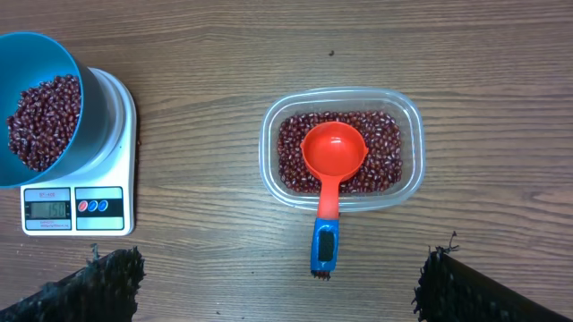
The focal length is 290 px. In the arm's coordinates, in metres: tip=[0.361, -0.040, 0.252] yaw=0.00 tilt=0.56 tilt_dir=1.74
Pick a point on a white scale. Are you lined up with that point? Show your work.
White scale: pixel (78, 205)
Spot straight below the gripper: (307, 214)
Gap right in the image ≈ -0.293 m
Gap up in the image ≈ 0.009 m
Image right, in the arm's axes = (cos(yaw), sin(yaw)) = (cos(0.00), sin(0.00)) = (1.000, 0.000)
Image up, in the arm's axes = (-sin(yaw), cos(yaw)) = (0.000, 1.000)
Move = gap right × image right + gap up × image up = -0.293 × (1.000, 0.000) + 0.009 × (0.000, 1.000) = (-0.293, 0.009) m
Goal = tip + move = (0.361, -0.040) + (-0.293, 0.009) = (0.068, -0.031) m
Length of the move = √((-0.293)² + 0.009²) = 0.293 m
Lined up (within 0.02 m)? 0.293 ≥ 0.02, so no
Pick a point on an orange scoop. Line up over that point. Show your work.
Orange scoop: pixel (333, 146)
Spot straight below the gripper: (307, 214)
Gap right in the image ≈ 0.030 m
Gap up in the image ≈ 0.076 m
Image right, in the arm's axes = (cos(yaw), sin(yaw)) = (cos(0.00), sin(0.00)) = (1.000, 0.000)
Image up, in the arm's axes = (-sin(yaw), cos(yaw)) = (0.000, 1.000)
Move = gap right × image right + gap up × image up = 0.030 × (1.000, 0.000) + 0.076 × (0.000, 1.000) = (0.030, 0.076) m
Goal = tip + move = (0.361, -0.040) + (0.030, 0.076) = (0.391, 0.036) m
Length of the move = √(0.030² + 0.076²) = 0.082 m
Lined up already (within 0.02 m)? 0.082 ≥ 0.02, so no
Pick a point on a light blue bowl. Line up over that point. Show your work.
Light blue bowl: pixel (37, 59)
Spot straight below the gripper: (307, 214)
Gap right in the image ≈ -0.319 m
Gap up in the image ≈ 0.184 m
Image right, in the arm's axes = (cos(yaw), sin(yaw)) = (cos(0.00), sin(0.00)) = (1.000, 0.000)
Image up, in the arm's axes = (-sin(yaw), cos(yaw)) = (0.000, 1.000)
Move = gap right × image right + gap up × image up = -0.319 × (1.000, 0.000) + 0.184 × (0.000, 1.000) = (-0.319, 0.184) m
Goal = tip + move = (0.361, -0.040) + (-0.319, 0.184) = (0.042, 0.144) m
Length of the move = √((-0.319)² + 0.184²) = 0.368 m
Lined up already (within 0.02 m)? 0.368 ≥ 0.02, so no
